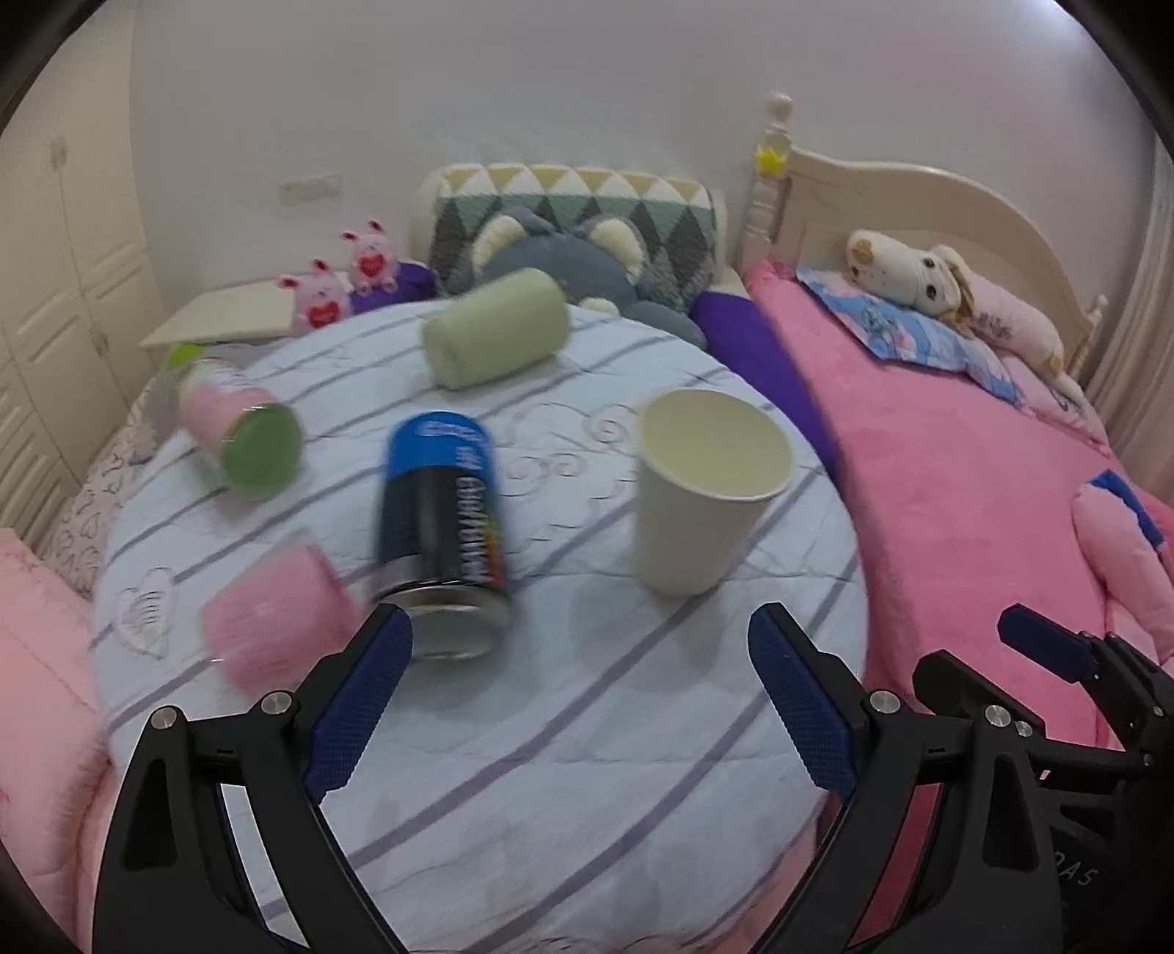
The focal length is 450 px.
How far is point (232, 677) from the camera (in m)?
0.130
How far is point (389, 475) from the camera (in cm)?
20.2
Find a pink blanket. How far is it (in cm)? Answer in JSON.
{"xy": [955, 488], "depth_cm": 51.4}
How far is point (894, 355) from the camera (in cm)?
74.0
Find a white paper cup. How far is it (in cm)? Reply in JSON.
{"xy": [715, 461], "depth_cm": 18.4}
